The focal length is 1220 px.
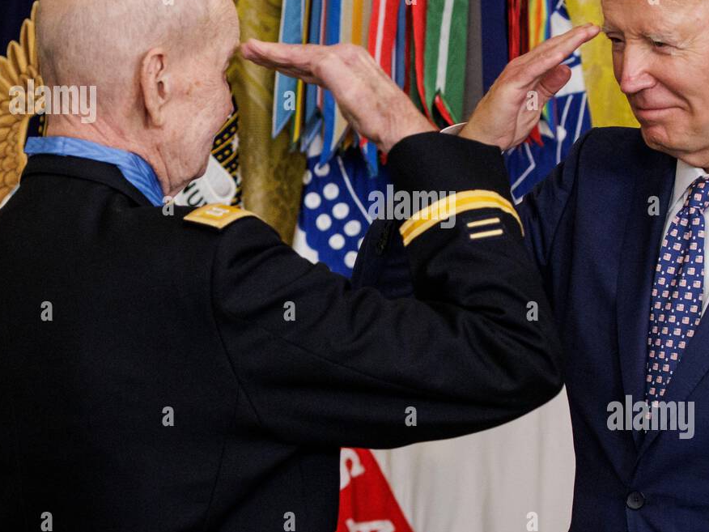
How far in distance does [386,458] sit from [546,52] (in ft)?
5.48

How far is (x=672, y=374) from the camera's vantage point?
5.76 ft

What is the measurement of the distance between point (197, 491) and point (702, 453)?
0.76 m

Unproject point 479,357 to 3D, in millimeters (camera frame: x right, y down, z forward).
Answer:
(138, 101, 1344)

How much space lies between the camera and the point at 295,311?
1351mm

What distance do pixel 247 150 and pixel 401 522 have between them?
1.12 m

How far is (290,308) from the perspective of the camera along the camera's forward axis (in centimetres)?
135

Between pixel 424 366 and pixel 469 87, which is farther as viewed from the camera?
pixel 469 87

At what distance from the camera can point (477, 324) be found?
53.3 inches

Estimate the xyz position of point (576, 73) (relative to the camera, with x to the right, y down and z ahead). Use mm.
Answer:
(603, -523, 3273)

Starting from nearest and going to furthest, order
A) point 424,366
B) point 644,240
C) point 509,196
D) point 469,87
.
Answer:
1. point 424,366
2. point 509,196
3. point 644,240
4. point 469,87

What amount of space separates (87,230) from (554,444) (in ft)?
6.76

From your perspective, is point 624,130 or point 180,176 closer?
point 180,176

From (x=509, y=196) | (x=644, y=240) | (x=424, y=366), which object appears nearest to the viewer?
(x=424, y=366)

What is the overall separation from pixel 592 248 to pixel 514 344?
64cm

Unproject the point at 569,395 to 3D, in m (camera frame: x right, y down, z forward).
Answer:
(0.35, 0.21, 1.96)

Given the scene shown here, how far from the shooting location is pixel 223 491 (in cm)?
138

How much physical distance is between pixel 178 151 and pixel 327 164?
5.84ft

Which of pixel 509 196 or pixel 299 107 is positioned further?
pixel 299 107

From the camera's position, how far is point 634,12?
185 centimetres

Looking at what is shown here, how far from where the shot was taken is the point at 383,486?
3310 mm

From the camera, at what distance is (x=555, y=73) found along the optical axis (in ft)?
6.61

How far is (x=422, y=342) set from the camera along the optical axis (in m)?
1.34
